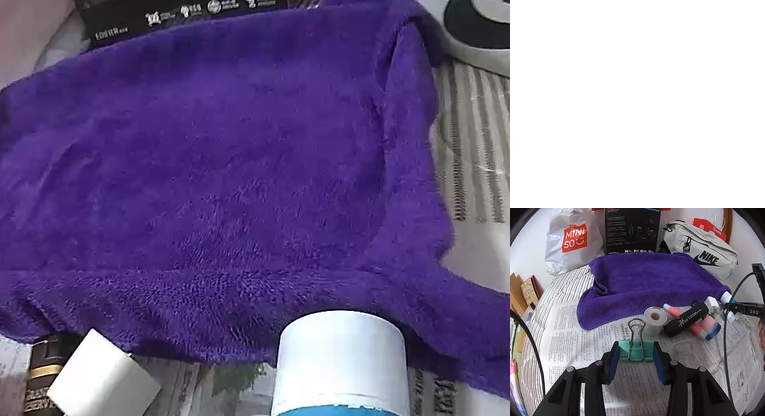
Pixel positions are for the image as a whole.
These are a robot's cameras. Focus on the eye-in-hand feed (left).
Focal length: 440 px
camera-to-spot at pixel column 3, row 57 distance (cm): 38.0
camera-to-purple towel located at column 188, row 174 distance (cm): 21.9
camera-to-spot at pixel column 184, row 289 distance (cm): 12.8
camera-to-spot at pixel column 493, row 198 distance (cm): 16.9
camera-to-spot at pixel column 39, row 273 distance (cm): 15.3
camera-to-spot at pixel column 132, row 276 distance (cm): 13.8
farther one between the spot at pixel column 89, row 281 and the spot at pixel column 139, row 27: spot at pixel column 139, row 27
